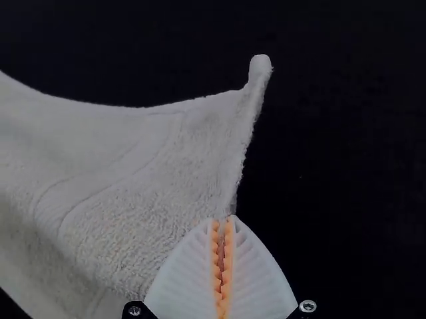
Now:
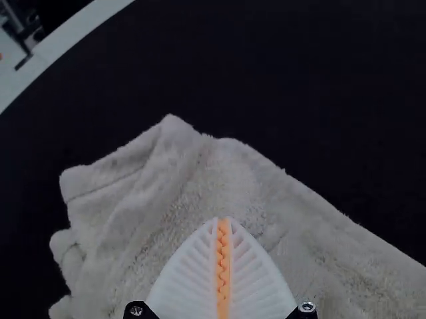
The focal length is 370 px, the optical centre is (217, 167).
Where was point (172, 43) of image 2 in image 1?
out of view
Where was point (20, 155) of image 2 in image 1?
out of view
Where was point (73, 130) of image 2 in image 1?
out of view
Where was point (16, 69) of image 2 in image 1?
out of view
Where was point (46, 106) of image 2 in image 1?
out of view
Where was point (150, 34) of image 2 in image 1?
out of view
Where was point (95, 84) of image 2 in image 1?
out of view
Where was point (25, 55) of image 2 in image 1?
out of view
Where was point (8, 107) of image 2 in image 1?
out of view
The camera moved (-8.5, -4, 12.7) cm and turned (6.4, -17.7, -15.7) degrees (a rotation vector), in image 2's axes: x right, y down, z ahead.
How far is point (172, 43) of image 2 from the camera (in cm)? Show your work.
In image 1: out of view, so can't triangulate
Depth ≈ 35.0 cm
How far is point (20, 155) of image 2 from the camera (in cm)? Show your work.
In image 1: out of view, so can't triangulate
Depth ≈ 32.9 cm
